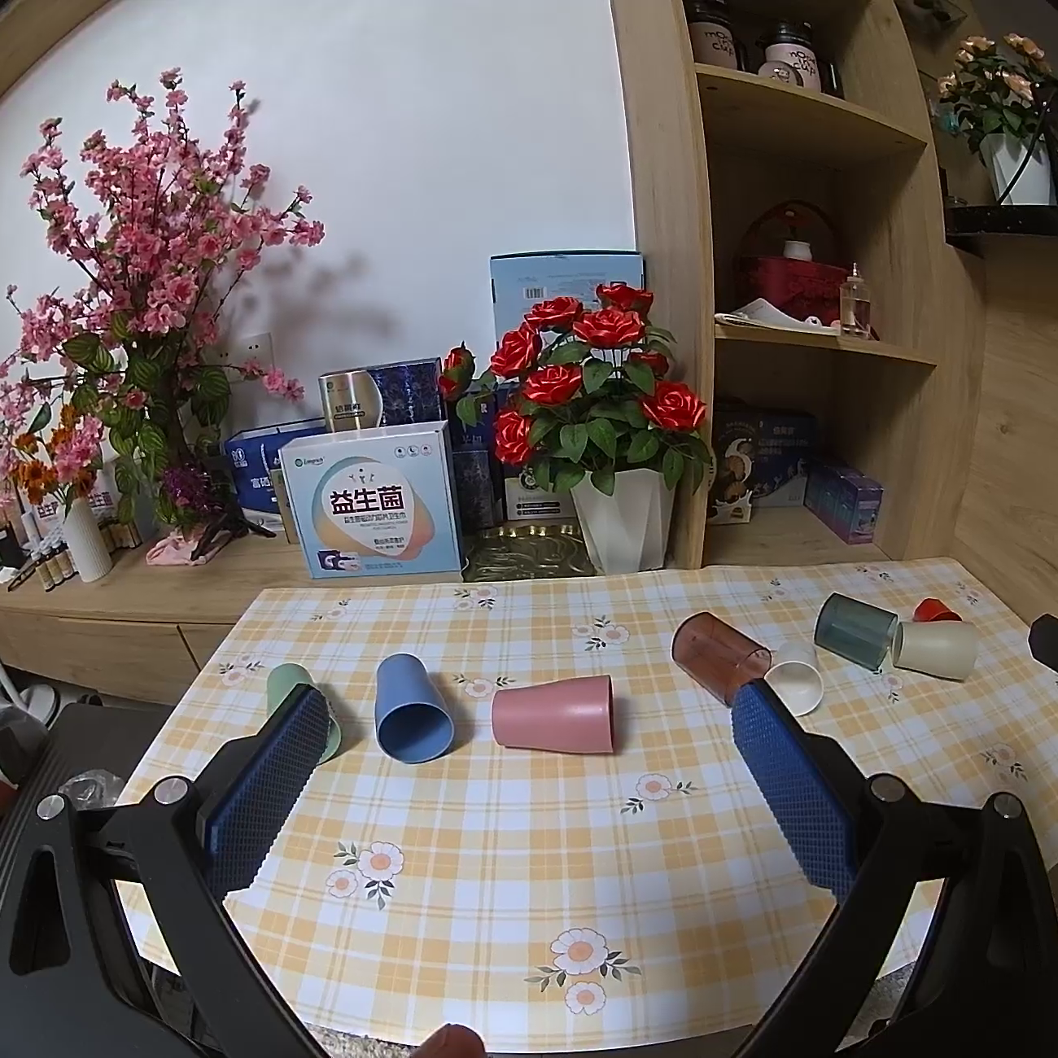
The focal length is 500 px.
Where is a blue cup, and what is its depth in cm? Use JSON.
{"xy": [415, 725], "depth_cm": 46.3}
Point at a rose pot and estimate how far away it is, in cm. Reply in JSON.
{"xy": [627, 526], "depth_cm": 69.7}
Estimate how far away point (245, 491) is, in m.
0.952
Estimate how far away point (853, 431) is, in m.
0.829
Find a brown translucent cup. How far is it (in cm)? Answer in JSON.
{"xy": [714, 652], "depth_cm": 46.5}
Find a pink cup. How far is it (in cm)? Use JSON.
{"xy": [569, 714], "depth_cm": 40.6}
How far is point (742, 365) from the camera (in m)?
0.901
